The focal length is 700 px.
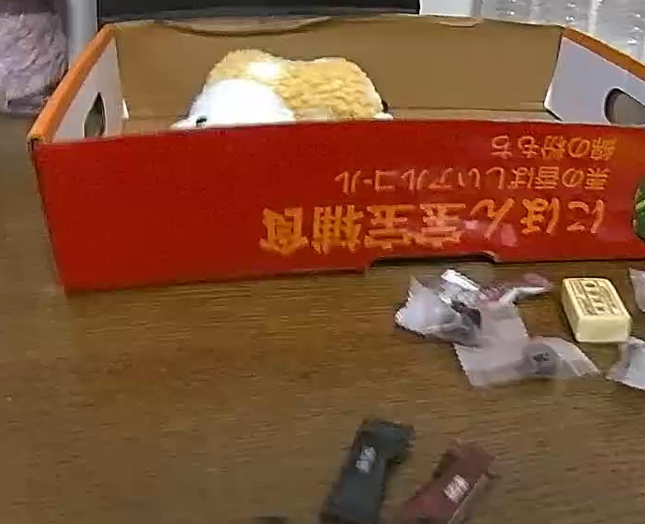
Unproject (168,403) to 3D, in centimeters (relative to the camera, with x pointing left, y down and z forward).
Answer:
(5.3, 4.8, 23.3)

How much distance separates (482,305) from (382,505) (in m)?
0.108

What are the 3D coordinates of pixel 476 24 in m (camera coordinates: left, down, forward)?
(-0.109, -0.174, 0.479)

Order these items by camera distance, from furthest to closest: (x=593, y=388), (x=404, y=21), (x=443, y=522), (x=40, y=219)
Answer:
(x=404, y=21) → (x=40, y=219) → (x=593, y=388) → (x=443, y=522)

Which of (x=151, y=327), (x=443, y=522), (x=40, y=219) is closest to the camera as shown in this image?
(x=443, y=522)

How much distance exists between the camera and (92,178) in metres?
0.261

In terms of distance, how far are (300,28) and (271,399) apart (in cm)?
30.8

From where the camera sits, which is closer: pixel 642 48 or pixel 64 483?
pixel 64 483

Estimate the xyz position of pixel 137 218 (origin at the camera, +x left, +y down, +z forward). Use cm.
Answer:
(7.4, -1.9, 27.4)

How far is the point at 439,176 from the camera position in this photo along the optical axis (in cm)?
28.4

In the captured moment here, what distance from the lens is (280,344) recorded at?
26.3 centimetres

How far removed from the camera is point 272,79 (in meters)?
0.386

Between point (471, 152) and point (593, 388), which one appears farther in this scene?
point (471, 152)

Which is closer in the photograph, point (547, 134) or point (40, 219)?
point (547, 134)

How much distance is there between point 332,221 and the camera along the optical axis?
28.9 cm

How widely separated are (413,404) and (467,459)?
3.1 centimetres

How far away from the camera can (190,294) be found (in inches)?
11.44

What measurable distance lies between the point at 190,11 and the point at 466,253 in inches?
13.33

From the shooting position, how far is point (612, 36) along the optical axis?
0.658 m

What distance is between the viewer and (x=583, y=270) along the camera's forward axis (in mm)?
315

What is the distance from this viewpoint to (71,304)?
28.4 cm

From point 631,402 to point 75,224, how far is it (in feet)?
0.740

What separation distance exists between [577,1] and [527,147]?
434mm
